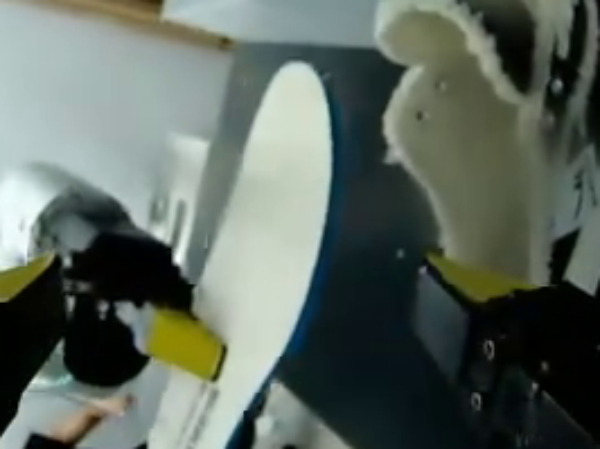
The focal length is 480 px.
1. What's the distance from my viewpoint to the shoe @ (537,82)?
about 16.2 cm
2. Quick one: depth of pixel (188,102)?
about 153.8 cm
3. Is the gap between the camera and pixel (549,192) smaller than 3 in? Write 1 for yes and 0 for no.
0
